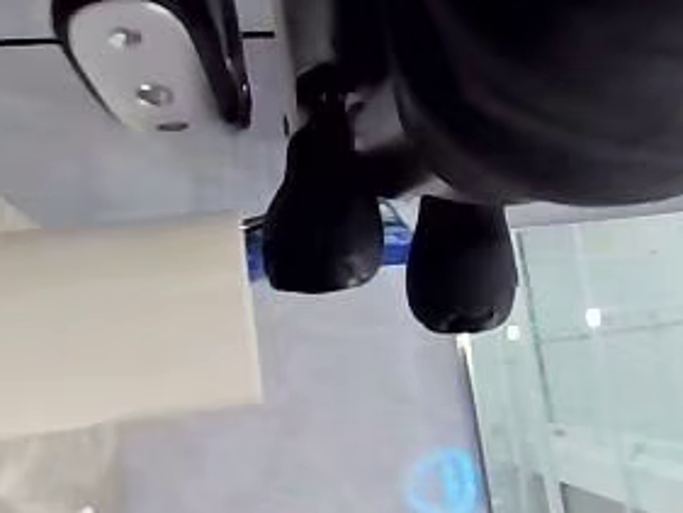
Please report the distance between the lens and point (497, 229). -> 12.5 cm
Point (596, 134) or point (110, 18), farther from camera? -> point (110, 18)
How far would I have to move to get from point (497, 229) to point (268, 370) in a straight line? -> 56.0 cm
